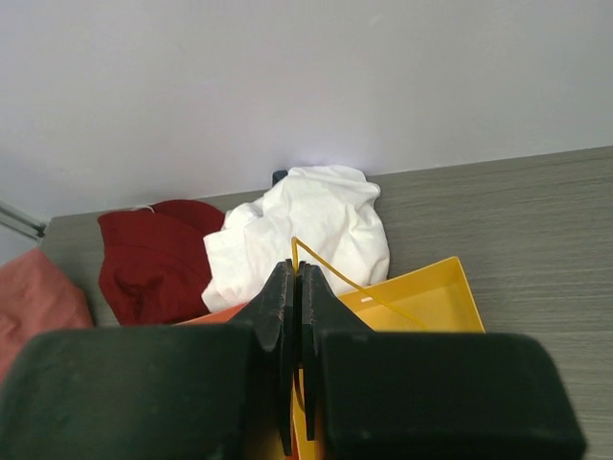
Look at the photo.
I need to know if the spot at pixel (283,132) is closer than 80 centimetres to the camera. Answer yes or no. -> yes
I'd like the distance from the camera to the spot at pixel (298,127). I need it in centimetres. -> about 41.7 centimetres
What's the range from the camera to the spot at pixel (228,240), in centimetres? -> about 44.3 centimetres
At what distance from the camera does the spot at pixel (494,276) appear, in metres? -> about 0.380 metres
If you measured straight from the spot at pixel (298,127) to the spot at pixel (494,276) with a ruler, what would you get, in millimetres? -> about 260 millimetres
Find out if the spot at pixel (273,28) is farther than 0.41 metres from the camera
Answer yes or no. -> no
